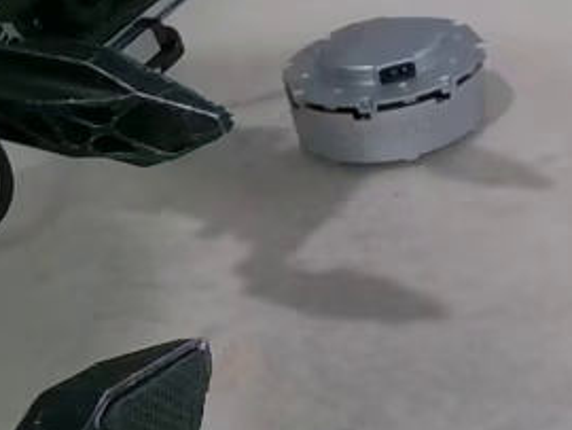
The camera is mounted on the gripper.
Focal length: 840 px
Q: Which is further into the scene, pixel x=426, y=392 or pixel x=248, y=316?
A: pixel x=248, y=316
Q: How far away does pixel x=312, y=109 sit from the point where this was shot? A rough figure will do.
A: 14 inches
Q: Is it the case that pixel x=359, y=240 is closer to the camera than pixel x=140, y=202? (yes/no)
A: yes
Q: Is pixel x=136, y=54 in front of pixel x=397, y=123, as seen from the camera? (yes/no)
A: yes
